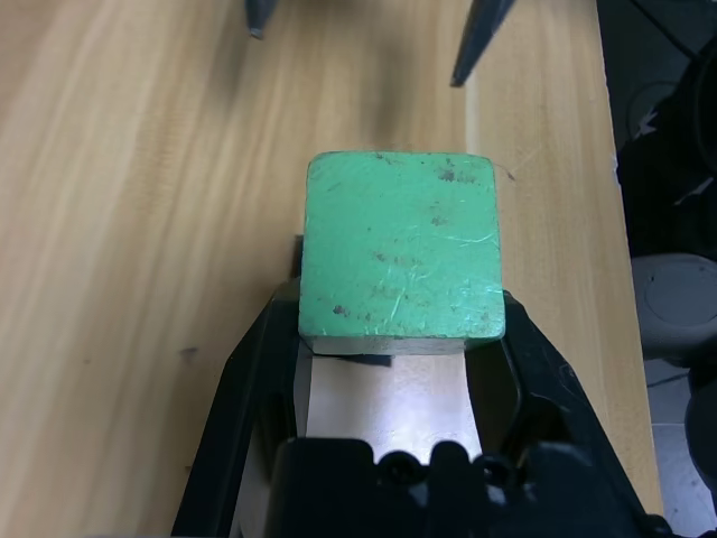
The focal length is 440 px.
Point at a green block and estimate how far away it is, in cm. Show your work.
Position in the image: (401, 268)
Opposite edges: (304, 252), (499, 252)
Size in pixels = 499 - 304 = 195 px
Physical size ≈ 4.0 cm
Depth = focal length * physical size / size in pixels = 440 * 4.0 / 195 = 9.0 cm
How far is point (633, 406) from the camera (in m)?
0.202
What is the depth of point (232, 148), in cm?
21.0
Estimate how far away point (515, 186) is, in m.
0.232
